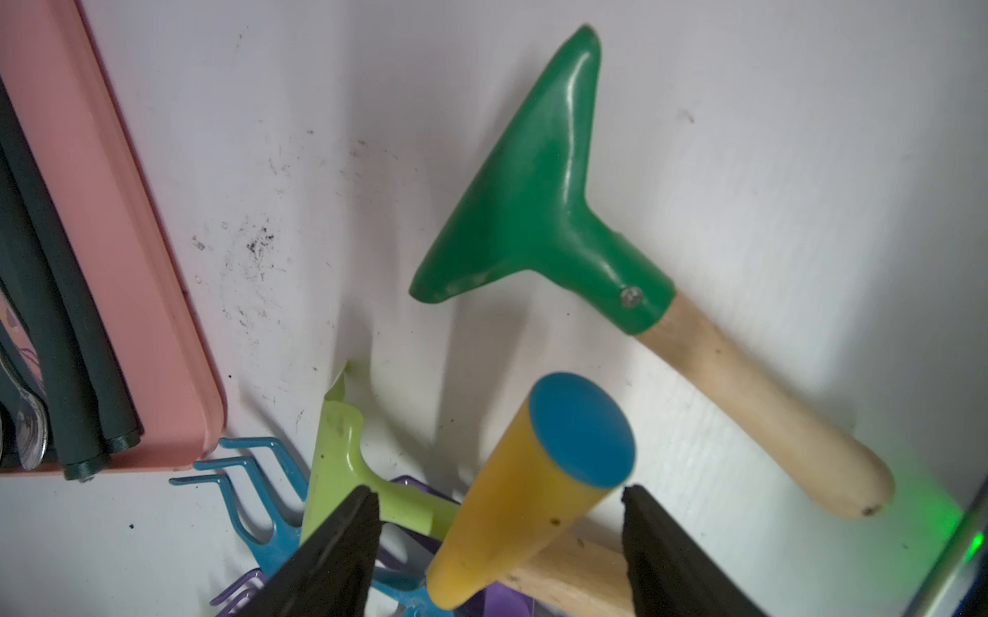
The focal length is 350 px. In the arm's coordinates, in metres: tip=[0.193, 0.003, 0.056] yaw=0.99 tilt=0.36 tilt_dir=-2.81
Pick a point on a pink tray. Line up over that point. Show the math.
Pink tray: pixel (133, 267)
Where the gripper would land: (497, 502)
Error right in the image: about -0.210 m
Error up in the image: about 0.044 m
Image right, in the arm's axes = (cos(yaw), sin(yaw)) = (cos(0.99), sin(0.99)) = (0.549, 0.836)
Image up, in the arm's axes = (-sin(yaw), cos(yaw)) = (-0.836, 0.549)
Move = error right * image right + error up * image up = -0.210 * (0.549, 0.836) + 0.044 * (-0.836, 0.549) = (-0.152, -0.151) m
New position = tip + move = (0.193, 0.003) + (-0.152, -0.151) = (0.041, -0.148) m
Distance to move = sqrt((-0.152)^2 + (-0.151)^2) = 0.214 m
Lined up before moving (within 0.02 m)? 0.214 >= 0.02, so no
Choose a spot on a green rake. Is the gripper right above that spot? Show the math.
Green rake: pixel (534, 213)
Where the gripper would land: (497, 502)
Error right in the image: about 0.006 m
Error up in the image: about 0.072 m
Image right, in the arm's axes = (cos(yaw), sin(yaw)) = (cos(0.99), sin(0.99)) = (0.549, 0.836)
Image up, in the arm's axes = (-sin(yaw), cos(yaw)) = (-0.836, 0.549)
Move = error right * image right + error up * image up = 0.006 * (0.549, 0.836) + 0.072 * (-0.836, 0.549) = (-0.057, 0.045) m
New position = tip + move = (0.193, 0.003) + (-0.057, 0.045) = (0.136, 0.048) m
Distance to move = sqrt((-0.057)^2 + 0.045^2) = 0.073 m
Lined up (within 0.02 m)? 0.073 >= 0.02, so no
